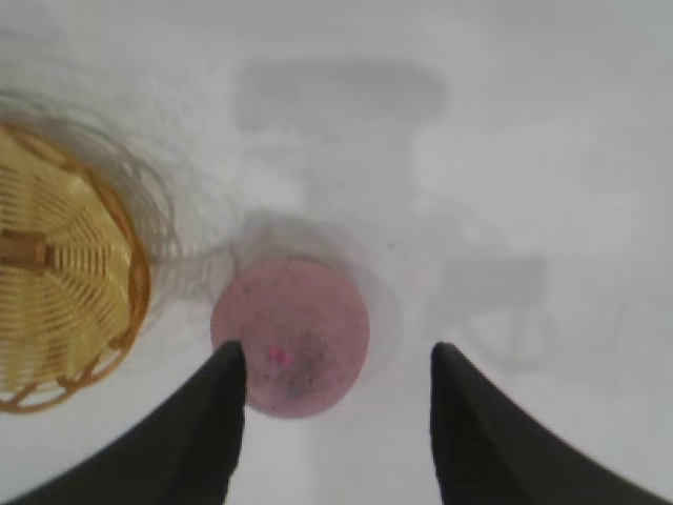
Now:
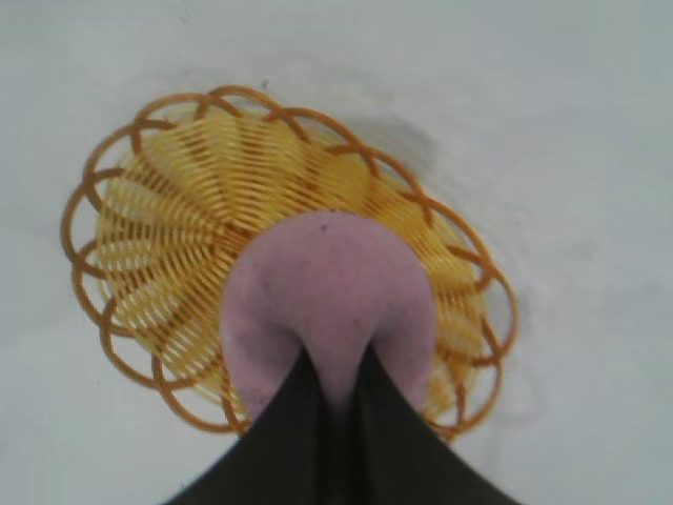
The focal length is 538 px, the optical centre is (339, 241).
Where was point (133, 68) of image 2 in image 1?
out of view
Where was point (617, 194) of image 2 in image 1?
[257, 63]
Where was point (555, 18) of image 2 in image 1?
out of view
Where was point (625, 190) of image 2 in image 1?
[263, 57]
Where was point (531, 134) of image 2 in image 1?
[147, 27]
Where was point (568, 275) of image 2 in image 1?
[238, 162]
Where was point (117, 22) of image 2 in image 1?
out of view
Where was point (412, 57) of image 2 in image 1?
out of view
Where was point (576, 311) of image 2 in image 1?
[260, 197]
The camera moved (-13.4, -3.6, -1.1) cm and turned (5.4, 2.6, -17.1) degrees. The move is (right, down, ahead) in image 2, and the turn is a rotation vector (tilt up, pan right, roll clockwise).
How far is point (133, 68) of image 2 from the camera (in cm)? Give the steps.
Match in image 1: out of view, so can't triangulate
Depth by eye ~ 21.8 cm
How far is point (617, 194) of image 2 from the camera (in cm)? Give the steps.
Match in image 1: (257, 63)
Lens distortion: small
With the camera's turn undone = (257, 63) rotated by (-5.4, -2.6, 17.1) degrees = (282, 97)
Disparity in x = 282 - 617 = -335 px
Pixels from centre = 282 - 339 = -57 px
Depth = (focal length * move right - pixels from centre * move ahead) / disparity = (538 * (-13.4) - (-57) * (-1.1)) / (-335) = (-7209.2 - 62.7) / (-335) = -7271.9 / (-335) = 21.7 cm
